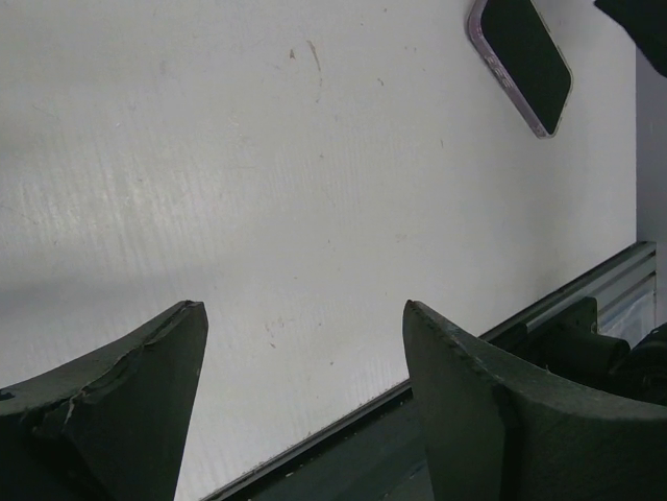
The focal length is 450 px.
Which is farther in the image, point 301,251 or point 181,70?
point 301,251

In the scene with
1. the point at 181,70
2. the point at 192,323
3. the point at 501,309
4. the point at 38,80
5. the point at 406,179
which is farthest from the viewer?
the point at 501,309

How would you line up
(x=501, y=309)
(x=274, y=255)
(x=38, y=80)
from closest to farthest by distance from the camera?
1. (x=38, y=80)
2. (x=274, y=255)
3. (x=501, y=309)

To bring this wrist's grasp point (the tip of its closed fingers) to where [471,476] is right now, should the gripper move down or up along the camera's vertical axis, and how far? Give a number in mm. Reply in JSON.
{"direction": "down", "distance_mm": 24}

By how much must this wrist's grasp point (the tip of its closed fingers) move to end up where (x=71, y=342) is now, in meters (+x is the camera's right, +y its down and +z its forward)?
(-0.107, 0.021, 0.046)

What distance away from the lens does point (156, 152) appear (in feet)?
0.696

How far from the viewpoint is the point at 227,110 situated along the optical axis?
233mm

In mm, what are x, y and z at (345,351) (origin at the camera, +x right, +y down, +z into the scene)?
(7, 66, 299)

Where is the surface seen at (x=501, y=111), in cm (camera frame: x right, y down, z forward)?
(14.0, -11.6, 38.6)

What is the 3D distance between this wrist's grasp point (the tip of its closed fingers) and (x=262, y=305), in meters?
0.112

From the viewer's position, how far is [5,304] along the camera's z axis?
178 millimetres

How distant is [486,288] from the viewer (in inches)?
15.53

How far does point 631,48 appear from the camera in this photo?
21.00 inches

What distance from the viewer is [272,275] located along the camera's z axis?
0.259 meters

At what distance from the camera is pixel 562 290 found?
49.0 centimetres

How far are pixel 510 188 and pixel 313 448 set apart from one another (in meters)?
0.272

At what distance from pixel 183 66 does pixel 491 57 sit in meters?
0.248

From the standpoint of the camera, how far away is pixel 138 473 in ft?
0.295

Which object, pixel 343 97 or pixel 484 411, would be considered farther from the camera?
pixel 343 97

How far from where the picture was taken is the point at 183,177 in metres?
0.221

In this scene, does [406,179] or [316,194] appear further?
[406,179]

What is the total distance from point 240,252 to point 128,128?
8.2 cm

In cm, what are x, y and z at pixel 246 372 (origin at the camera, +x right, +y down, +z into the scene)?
(-4.9, 6.9, 25.3)

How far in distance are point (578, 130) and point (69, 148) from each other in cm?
46.8

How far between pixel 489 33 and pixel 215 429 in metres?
0.337

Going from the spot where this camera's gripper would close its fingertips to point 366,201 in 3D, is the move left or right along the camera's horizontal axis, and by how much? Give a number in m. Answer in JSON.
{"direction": "right", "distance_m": 0.031}

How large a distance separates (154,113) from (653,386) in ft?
1.375
